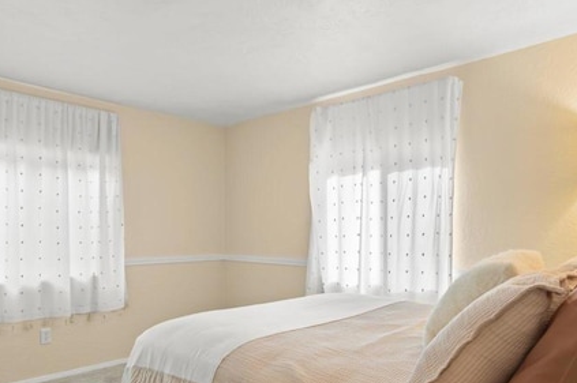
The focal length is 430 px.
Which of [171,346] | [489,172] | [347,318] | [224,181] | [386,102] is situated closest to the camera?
[171,346]

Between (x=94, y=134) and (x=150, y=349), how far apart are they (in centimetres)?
257

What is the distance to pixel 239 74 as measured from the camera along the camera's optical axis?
3.34 m

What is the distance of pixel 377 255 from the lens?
131 inches

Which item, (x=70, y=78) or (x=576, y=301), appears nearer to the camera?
(x=576, y=301)

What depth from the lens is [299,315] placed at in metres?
2.19

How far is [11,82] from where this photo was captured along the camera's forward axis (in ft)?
11.6

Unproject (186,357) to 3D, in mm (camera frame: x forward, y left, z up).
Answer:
(1708, 411, -677)

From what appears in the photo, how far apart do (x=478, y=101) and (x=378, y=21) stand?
3.29ft

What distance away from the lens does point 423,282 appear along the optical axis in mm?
3004

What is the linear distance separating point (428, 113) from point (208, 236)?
2729mm

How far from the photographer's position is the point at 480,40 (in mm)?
2687

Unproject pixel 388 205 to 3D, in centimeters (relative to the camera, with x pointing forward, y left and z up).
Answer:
(331, -79, -11)

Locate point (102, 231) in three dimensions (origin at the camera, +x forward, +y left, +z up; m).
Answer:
(3.83, 1.61, -0.36)

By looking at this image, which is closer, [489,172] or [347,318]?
[347,318]

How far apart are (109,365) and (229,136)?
2.61 m

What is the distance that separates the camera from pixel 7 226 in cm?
338

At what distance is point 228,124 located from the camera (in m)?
4.88

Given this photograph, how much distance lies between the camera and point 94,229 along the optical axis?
3.80 m

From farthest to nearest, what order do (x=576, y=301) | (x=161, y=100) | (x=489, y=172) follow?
(x=161, y=100), (x=489, y=172), (x=576, y=301)

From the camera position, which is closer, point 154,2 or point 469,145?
point 154,2

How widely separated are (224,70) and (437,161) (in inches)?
67.1

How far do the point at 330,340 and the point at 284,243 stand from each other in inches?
96.5
